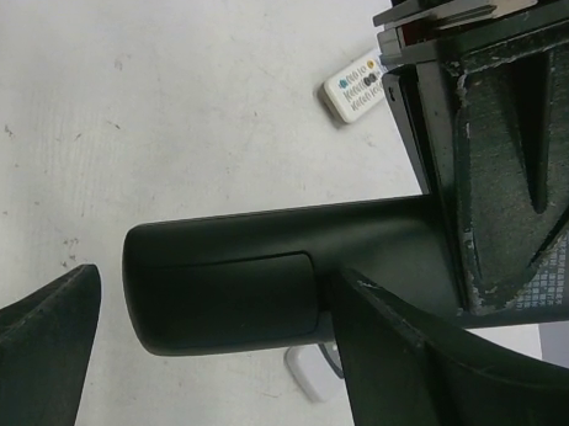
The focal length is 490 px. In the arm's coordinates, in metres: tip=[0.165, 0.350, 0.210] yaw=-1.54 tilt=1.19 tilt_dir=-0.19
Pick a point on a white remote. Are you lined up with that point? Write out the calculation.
White remote: at (355, 90)
Where the gripper would land, going straight down: (213, 279)
Error right in the image ≈ 0.260 m
Error up in the image ≈ 0.231 m
Image right, in the arm's axes = (cos(yaw), sin(yaw)) = (cos(-1.54), sin(-1.54)) = (0.031, -1.000)
Image up, in the arm's axes = (-sin(yaw), cos(yaw)) = (1.000, 0.031)
Move = error right × image right + error up × image up = 0.260 × (0.031, -1.000) + 0.231 × (1.000, 0.031) = (0.239, -0.253) m
Goal = tip + move = (0.165, 0.350) + (0.239, -0.253) = (0.404, 0.097) m
Length of the move = √(0.239² + (-0.253)²) = 0.348 m
Lined up (within 0.02 m)? 0.348 ≥ 0.02, so no
